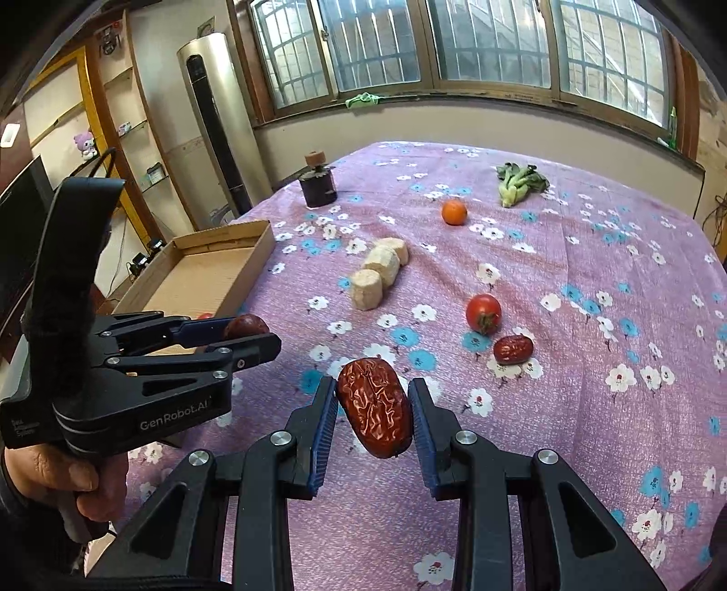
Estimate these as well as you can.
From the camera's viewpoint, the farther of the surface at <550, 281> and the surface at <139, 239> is the surface at <139, 239>.
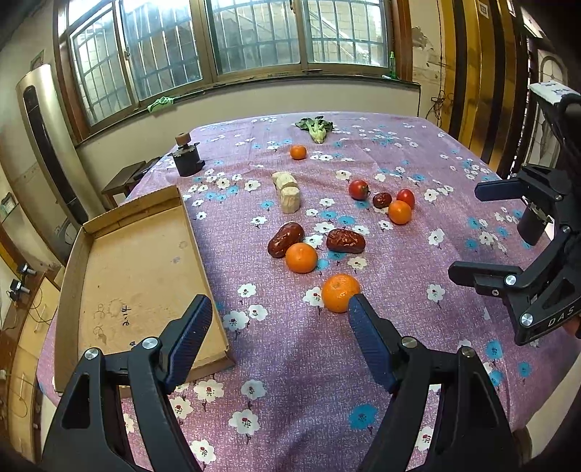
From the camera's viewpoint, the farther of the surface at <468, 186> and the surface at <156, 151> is the surface at <156, 151>.
